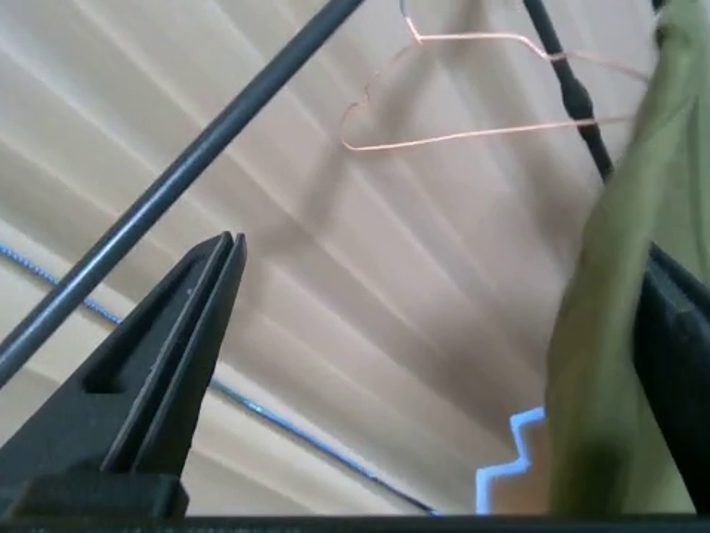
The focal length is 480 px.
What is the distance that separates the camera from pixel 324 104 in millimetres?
700

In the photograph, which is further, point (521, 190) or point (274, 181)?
point (521, 190)

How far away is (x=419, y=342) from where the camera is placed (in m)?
0.96

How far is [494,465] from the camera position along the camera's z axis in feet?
3.91

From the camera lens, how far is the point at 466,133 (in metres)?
0.83

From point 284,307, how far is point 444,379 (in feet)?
1.36

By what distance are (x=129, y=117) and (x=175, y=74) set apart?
76 millimetres

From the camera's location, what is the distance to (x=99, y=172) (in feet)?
1.91

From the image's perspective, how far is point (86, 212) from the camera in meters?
0.59

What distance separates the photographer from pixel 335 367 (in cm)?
85.2

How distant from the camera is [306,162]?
0.70 metres

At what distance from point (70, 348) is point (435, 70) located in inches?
25.49

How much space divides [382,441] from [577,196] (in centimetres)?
66.3

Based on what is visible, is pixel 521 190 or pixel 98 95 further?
pixel 521 190

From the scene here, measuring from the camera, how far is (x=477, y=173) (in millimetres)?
883

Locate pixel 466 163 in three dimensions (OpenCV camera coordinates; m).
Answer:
(0.202, -0.188, 0.866)

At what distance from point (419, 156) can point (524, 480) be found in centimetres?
83.9

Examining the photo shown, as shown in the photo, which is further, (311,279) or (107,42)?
(311,279)

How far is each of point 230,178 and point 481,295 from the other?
0.56 meters

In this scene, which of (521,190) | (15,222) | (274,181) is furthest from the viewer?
(521,190)

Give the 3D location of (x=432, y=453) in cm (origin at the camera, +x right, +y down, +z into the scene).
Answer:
(17.2, 41.3, 106.3)

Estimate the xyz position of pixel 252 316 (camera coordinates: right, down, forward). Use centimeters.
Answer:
(-15.6, 7.4, 74.8)

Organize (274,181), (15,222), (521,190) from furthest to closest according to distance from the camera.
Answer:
(521,190)
(274,181)
(15,222)
